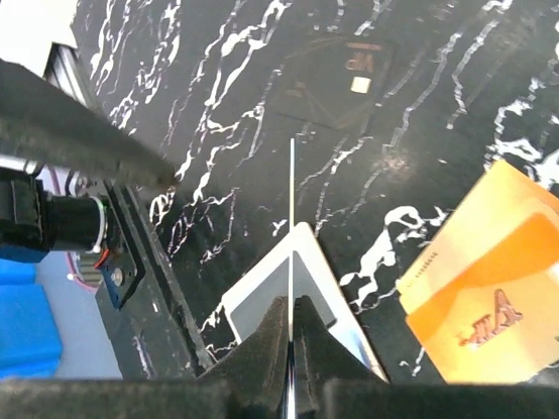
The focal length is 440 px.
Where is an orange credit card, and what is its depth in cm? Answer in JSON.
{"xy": [536, 300], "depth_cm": 18.9}
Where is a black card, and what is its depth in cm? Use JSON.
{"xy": [336, 70], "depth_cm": 27.4}
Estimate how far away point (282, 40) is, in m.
0.310
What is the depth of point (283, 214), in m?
0.307
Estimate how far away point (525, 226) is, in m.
0.193
